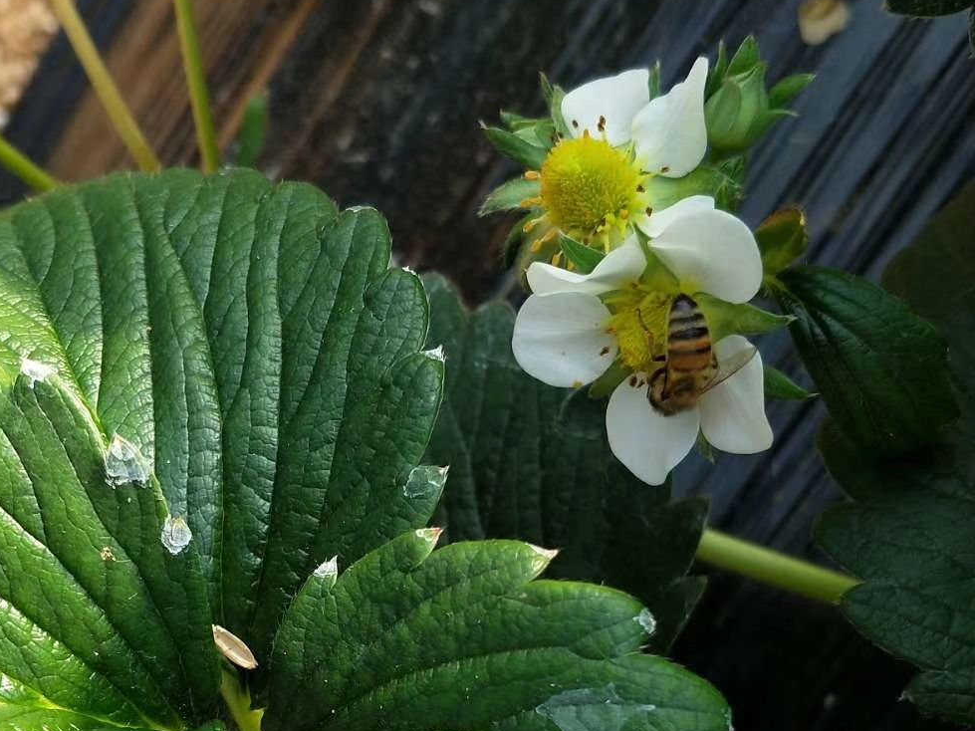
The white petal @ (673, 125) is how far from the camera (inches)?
Its depth is about 9.2 inches.
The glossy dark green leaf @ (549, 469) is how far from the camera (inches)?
Its depth is about 10.9 inches.
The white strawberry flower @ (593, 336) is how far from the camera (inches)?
Its depth is about 9.4 inches.
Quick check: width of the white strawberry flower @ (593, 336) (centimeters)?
Maybe 2.5 centimeters.
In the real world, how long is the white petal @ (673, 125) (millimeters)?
close to 12 millimeters
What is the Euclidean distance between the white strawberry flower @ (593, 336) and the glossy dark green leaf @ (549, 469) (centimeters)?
Roughly 4.0 centimeters in a straight line.
